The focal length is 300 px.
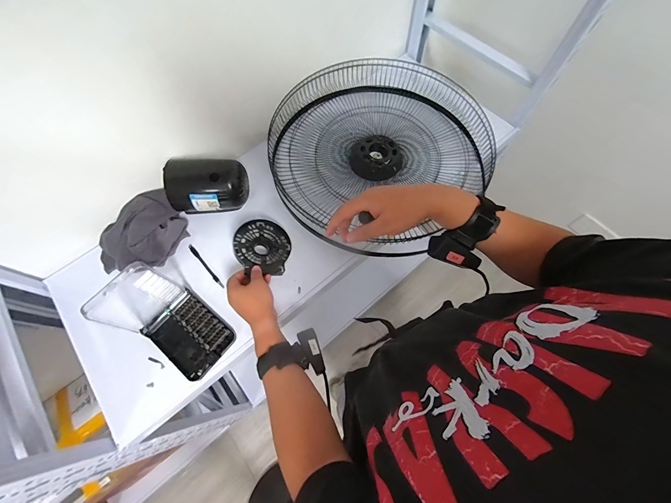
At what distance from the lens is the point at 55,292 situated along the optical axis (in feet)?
2.10

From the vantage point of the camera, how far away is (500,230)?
1.259ft

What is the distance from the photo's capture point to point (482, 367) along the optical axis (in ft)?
0.92

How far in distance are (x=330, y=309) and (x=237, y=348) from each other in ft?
2.44

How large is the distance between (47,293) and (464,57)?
4.221ft

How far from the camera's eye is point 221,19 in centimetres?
68.2

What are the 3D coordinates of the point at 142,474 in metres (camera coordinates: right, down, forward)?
(-0.721, 0.830, 1.108)

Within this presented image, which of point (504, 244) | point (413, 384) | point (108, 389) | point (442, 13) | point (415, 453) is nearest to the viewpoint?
point (415, 453)

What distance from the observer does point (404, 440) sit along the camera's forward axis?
0.847ft

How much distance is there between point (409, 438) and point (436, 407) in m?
0.04

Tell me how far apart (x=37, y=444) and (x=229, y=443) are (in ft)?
3.50

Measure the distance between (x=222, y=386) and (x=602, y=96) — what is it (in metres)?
1.50

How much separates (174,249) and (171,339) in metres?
0.19

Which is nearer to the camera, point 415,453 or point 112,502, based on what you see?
point 415,453

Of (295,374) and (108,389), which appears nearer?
(295,374)

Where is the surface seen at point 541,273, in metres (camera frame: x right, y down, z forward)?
(0.268, 0.029, 0.388)

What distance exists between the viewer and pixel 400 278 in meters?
1.31

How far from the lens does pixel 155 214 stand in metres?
0.63

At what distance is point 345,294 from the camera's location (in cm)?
130.2

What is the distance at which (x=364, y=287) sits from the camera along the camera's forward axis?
51.54 inches

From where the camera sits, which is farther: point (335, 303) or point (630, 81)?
point (335, 303)

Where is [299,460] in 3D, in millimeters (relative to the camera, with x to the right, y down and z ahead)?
(-43, 248, 353)

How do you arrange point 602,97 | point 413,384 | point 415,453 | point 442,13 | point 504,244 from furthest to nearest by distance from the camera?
point 442,13 > point 602,97 > point 504,244 > point 413,384 > point 415,453
